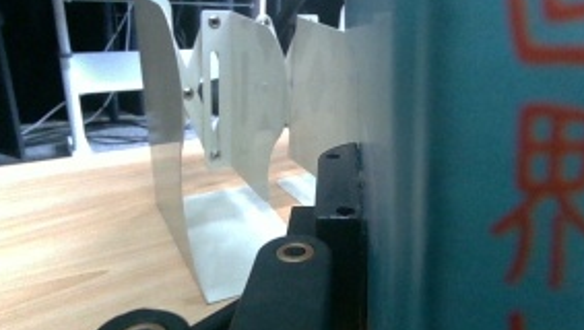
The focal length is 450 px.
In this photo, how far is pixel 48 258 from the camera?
0.32 meters

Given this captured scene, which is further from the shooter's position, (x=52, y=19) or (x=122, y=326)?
(x=52, y=19)

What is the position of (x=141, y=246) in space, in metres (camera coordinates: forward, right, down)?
(0.337, -0.108, 0.059)

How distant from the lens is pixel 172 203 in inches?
12.62

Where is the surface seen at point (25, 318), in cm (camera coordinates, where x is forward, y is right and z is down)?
(27.1, -15.1, 8.8)

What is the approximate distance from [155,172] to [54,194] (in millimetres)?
100

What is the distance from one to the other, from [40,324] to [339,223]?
0.820 feet

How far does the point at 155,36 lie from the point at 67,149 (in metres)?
1.76

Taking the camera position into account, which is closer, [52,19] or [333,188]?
[333,188]

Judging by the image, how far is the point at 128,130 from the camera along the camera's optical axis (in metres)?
2.07

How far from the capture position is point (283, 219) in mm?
381

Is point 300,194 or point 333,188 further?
point 300,194

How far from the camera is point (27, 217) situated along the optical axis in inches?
14.35

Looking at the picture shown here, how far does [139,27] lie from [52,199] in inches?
6.65

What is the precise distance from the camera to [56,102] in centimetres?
184.9

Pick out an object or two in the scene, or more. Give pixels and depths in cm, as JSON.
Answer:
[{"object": "metal book rack", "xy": [221, 114], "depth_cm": 39.1}]

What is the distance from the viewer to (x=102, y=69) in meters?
1.77

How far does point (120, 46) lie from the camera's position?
6.259ft
